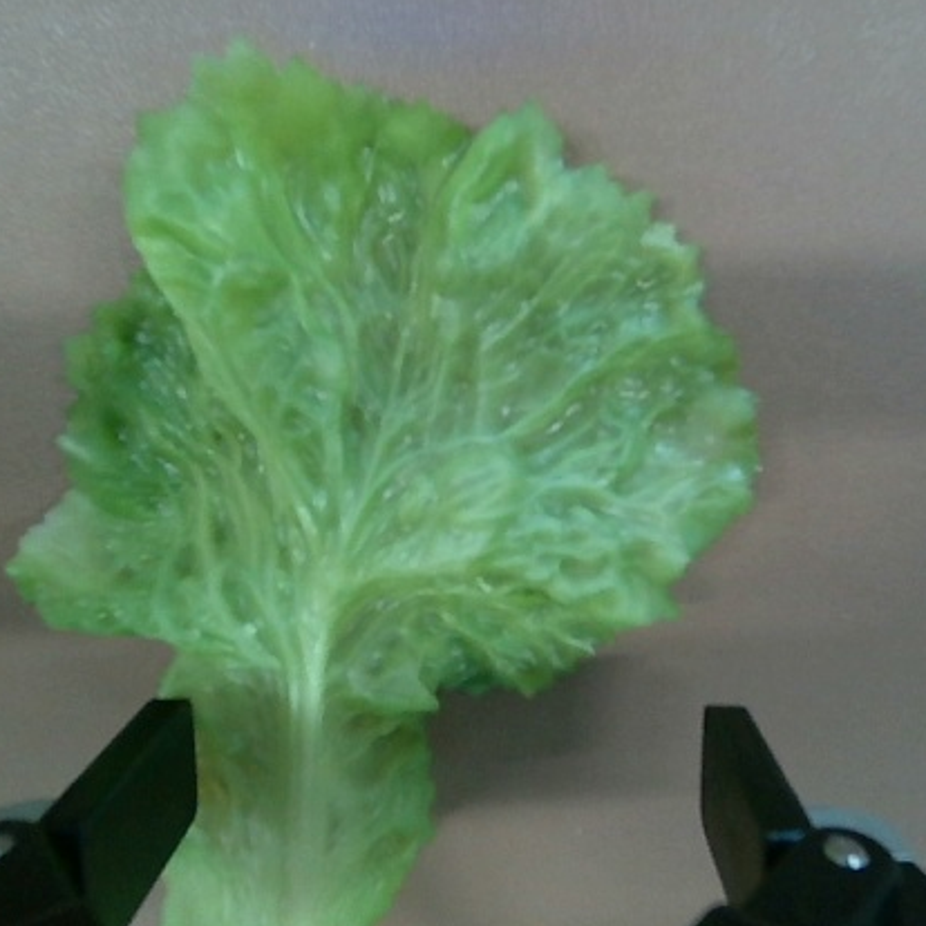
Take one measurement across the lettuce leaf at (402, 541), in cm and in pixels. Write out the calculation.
True size ≈ 11.2 cm
Edge pixels: (58, 444), (665, 615)
Size in the image = √((665 - 58)² + (615 - 444)²) = 631 px
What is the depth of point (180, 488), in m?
0.147
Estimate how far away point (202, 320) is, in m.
0.127
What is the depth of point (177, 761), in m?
0.142
